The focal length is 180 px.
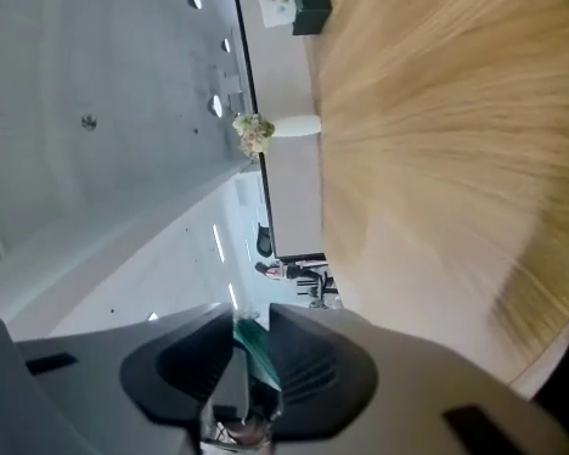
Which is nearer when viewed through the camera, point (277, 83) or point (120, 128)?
point (277, 83)

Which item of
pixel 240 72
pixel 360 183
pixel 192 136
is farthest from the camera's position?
pixel 240 72

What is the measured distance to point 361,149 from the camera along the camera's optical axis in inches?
13.84

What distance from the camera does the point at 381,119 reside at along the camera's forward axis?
25.7cm

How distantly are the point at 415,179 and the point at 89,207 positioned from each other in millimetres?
3027

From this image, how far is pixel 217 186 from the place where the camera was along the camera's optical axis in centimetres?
329.7

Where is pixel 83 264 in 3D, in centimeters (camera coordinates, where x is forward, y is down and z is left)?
(72.1, 26.5, 122.3)

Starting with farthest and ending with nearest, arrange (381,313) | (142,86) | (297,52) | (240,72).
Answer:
1. (240,72)
2. (142,86)
3. (297,52)
4. (381,313)

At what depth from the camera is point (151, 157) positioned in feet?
9.118

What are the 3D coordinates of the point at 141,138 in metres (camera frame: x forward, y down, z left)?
(2.484, -1.639, 2.566)

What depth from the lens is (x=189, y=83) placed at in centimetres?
378.3

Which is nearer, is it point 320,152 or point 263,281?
point 320,152

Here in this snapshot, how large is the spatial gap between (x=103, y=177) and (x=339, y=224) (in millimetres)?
3060

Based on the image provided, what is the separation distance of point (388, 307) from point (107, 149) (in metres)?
3.422

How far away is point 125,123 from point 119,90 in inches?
24.30

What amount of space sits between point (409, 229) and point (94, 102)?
11.674 ft

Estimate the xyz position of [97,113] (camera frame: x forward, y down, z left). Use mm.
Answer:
(1519, -1655, 2649)

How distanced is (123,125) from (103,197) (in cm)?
131.7

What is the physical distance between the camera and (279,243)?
93.3 cm

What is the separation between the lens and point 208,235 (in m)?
5.003

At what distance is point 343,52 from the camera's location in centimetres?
29.6

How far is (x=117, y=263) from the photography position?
100.9 cm

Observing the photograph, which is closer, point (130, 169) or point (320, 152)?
point (320, 152)
